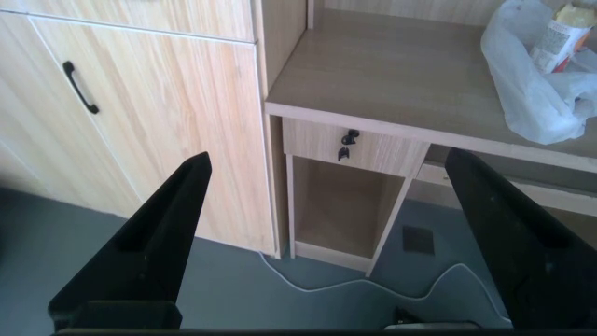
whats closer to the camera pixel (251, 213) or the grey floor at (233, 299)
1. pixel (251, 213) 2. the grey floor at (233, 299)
1
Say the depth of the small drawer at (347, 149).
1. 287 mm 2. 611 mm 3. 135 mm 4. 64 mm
2
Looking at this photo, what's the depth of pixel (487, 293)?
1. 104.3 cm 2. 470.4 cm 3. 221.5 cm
1
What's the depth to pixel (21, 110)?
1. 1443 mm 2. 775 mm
2
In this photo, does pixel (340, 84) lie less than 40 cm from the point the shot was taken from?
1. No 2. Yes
1
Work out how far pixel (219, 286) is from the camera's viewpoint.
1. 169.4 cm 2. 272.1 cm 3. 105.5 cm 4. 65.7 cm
3
